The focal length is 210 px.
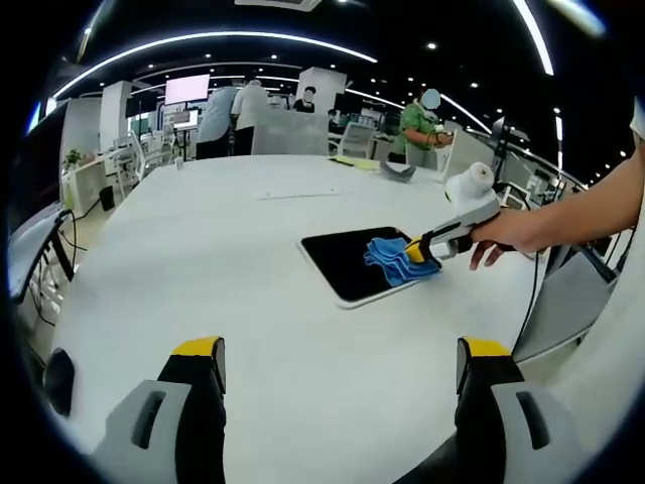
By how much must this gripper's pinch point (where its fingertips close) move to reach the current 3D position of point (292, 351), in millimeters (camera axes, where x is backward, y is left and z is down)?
(-83, 43, 62)

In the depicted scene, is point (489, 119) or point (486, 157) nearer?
point (486, 157)

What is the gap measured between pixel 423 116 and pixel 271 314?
5.894 ft

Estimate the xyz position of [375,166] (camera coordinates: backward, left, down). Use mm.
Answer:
(-1089, -219, -429)

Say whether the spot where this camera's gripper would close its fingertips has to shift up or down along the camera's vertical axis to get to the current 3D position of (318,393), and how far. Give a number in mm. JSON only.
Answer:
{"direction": "down", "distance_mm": 92}

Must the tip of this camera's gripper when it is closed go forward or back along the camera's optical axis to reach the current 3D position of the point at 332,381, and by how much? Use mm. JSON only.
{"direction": "forward", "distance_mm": 59}

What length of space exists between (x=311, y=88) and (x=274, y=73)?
2232 millimetres

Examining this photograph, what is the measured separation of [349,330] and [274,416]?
5.29 inches

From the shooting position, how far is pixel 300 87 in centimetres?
473.6

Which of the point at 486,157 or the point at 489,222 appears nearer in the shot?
the point at 489,222

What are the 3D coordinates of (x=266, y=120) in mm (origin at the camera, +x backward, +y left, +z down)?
(-1021, 388, -714)

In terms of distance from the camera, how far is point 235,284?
27.1 cm

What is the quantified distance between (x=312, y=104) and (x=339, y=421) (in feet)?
15.984

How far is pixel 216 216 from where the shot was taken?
41.8cm

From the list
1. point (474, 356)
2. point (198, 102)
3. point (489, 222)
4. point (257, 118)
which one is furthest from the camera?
point (198, 102)

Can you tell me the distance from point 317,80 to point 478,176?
20.816ft

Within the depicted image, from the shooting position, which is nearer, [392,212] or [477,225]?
[477,225]

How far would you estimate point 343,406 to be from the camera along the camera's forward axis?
16.2cm

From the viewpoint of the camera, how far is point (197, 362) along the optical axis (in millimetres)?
69

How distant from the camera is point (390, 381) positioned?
18.9cm

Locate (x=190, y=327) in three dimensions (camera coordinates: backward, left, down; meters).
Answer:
(-0.198, 0.170, 0.096)

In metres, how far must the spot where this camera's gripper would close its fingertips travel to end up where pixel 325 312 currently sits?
0.141

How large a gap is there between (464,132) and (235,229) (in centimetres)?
133.6

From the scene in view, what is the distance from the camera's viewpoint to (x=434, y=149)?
1524 millimetres

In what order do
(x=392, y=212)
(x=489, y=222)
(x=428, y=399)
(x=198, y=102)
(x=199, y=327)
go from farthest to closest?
(x=198, y=102) → (x=392, y=212) → (x=489, y=222) → (x=199, y=327) → (x=428, y=399)

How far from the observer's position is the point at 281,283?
0.290 meters

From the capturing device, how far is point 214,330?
0.674 ft
